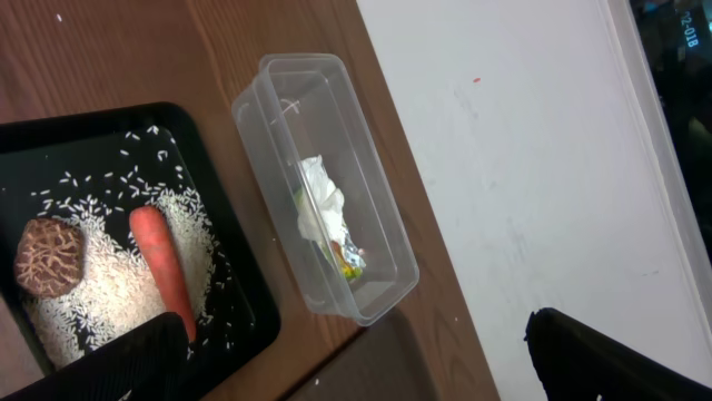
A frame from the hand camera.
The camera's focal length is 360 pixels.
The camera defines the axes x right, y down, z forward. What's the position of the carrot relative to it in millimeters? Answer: [-197, 20, 335]
